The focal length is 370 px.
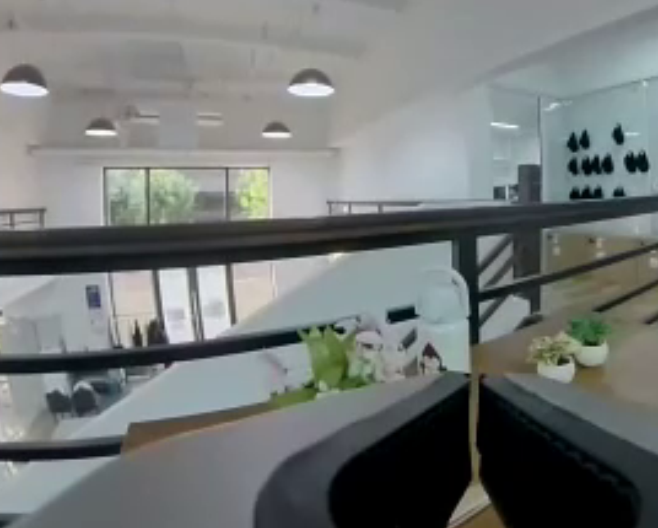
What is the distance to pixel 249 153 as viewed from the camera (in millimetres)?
6040

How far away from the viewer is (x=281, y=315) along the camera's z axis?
222.7 centimetres

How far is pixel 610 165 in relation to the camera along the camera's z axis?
3.367m

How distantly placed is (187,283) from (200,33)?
3586 mm

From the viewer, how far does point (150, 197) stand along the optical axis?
5.917 metres

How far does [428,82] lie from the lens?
3.545m

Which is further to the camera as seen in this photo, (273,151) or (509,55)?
(273,151)

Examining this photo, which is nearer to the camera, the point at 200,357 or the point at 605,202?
the point at 200,357

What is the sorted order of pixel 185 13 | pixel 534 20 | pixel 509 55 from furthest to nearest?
1. pixel 185 13
2. pixel 509 55
3. pixel 534 20

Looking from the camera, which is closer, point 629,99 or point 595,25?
point 595,25

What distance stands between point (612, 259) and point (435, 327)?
105.7cm

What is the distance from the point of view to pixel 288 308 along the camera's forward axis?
2.227 metres

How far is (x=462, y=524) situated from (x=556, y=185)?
492.3cm

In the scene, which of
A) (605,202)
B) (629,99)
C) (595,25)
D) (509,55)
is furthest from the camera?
(629,99)

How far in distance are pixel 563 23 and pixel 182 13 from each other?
14.235ft

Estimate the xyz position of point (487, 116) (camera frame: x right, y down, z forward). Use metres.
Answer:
(1.555, -1.508, 3.341)

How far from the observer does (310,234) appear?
30.25 inches

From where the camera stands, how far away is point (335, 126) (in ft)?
18.621

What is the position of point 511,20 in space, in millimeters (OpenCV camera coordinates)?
(1366, -1989, 2333)

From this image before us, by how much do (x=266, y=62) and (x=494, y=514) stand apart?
576.0 centimetres

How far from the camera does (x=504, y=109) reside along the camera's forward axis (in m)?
3.855

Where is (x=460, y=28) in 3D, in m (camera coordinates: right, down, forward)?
(1.121, -2.260, 2.935)

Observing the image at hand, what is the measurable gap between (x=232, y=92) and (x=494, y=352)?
240.32 inches
